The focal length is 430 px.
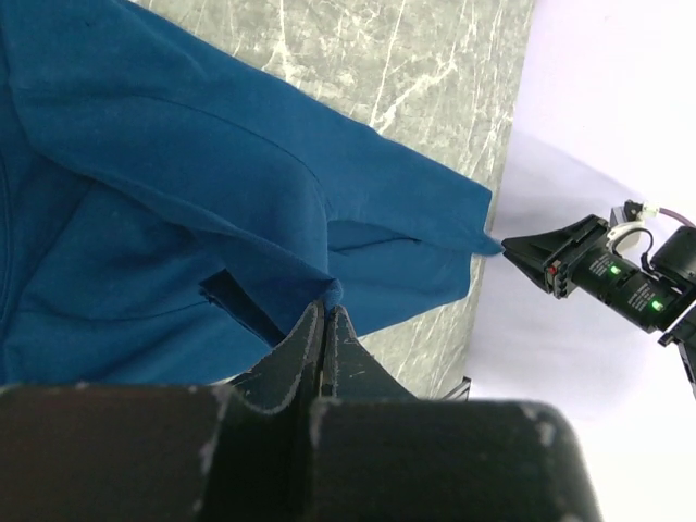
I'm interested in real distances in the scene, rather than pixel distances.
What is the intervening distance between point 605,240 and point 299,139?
426 millimetres

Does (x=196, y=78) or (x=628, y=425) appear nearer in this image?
(x=196, y=78)

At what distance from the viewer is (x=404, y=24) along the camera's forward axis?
0.416 metres

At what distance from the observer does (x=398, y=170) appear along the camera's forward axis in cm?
43.9

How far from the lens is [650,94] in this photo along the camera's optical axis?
2.017ft

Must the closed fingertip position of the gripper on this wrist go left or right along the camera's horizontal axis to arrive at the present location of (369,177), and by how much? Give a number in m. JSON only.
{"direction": "right", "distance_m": 0.027}

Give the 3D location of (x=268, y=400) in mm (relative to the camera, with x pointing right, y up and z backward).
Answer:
(-13, -23, -70)

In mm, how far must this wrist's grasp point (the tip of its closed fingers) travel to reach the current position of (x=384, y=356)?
412

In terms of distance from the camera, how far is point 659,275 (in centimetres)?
48.3

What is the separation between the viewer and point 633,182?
63.5cm

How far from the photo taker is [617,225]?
0.555 m

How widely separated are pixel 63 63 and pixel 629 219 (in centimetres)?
61.5

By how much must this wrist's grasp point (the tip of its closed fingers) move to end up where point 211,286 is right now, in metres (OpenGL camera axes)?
(-0.062, 0.006, -0.064)

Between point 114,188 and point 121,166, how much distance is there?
0.017 meters

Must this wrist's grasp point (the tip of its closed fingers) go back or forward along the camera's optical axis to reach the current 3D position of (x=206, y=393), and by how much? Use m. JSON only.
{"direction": "back", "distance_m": 0.114}

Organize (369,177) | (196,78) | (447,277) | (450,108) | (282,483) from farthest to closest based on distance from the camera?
(447,277)
(450,108)
(369,177)
(196,78)
(282,483)

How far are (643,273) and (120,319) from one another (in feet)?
1.767

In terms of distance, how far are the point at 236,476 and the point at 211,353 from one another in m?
0.284

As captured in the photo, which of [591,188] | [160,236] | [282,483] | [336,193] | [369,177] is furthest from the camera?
[591,188]

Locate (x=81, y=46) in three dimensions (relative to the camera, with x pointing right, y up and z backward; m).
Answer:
(-0.123, 0.101, -0.196)

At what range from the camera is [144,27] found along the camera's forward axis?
21.1cm

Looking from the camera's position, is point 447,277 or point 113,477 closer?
point 113,477

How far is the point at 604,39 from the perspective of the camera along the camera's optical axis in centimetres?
64.6

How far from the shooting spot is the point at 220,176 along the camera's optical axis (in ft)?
0.855

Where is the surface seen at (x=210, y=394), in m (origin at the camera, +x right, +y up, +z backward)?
(-0.011, -0.011, -0.035)

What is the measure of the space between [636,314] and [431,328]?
10.36 inches

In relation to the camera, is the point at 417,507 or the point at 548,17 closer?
the point at 417,507
